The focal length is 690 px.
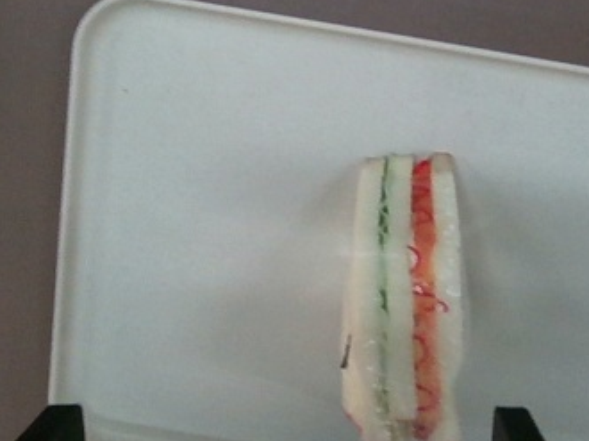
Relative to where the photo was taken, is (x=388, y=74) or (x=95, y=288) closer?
(x=388, y=74)

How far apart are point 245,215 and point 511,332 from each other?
160 mm

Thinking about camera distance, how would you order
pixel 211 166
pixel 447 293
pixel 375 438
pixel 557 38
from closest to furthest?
pixel 375 438
pixel 447 293
pixel 557 38
pixel 211 166

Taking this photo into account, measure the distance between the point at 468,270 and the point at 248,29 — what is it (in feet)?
0.567

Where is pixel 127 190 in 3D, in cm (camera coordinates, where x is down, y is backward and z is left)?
(-1.7, -38.5, 9.0)

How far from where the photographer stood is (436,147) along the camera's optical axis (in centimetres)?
35.7

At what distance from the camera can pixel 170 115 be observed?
372mm

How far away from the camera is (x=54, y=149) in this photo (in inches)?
15.24

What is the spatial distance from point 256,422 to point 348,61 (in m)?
0.215

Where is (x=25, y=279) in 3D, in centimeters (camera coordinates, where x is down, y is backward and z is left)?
(3.3, -41.0, 15.3)

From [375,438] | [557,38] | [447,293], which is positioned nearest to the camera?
[375,438]

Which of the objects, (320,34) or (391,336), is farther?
(320,34)

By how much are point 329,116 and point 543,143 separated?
11.2 cm

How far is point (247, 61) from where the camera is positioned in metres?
0.359

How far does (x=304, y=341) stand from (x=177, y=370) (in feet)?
0.252

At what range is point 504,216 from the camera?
36.1cm

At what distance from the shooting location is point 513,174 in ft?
1.165

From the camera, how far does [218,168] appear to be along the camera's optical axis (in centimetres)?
37.6

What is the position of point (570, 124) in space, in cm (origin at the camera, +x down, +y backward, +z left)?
(-5.0, -34.5, -14.2)

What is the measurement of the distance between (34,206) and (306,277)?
15.7 cm

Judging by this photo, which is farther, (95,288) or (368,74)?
(95,288)

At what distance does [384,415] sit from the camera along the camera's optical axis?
0.963 ft

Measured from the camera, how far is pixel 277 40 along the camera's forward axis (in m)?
0.354
